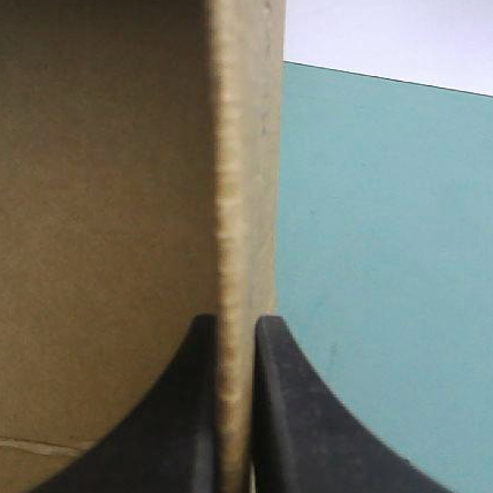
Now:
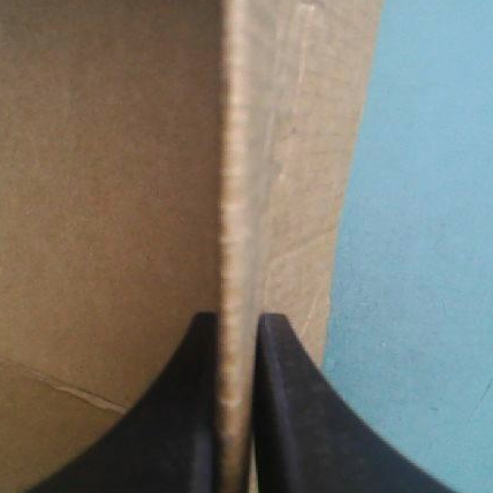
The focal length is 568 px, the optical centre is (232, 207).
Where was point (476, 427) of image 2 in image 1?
hidden
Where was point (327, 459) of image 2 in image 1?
on the gripper
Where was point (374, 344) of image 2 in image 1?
hidden
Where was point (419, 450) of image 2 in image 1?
hidden
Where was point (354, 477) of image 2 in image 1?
on the gripper
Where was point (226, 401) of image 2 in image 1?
moved
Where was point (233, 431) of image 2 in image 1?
moved
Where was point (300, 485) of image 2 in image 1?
on the gripper
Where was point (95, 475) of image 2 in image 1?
on the gripper
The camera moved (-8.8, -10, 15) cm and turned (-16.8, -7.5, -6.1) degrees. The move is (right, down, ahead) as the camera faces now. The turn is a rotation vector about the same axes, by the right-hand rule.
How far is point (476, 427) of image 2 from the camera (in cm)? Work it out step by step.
Same point in image 1: hidden, so can't triangulate
Estimated depth ≈ 35.7 cm
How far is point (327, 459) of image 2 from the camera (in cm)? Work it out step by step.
Same point in image 1: it moves with the camera, so can't triangulate
Estimated depth ≈ 7.0 cm
